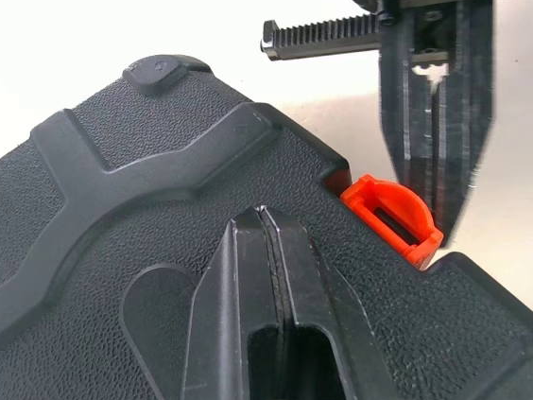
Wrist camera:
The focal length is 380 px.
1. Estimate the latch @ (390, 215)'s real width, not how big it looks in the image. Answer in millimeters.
16
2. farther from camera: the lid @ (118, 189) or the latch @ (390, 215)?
lid
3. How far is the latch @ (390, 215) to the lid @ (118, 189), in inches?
3.6
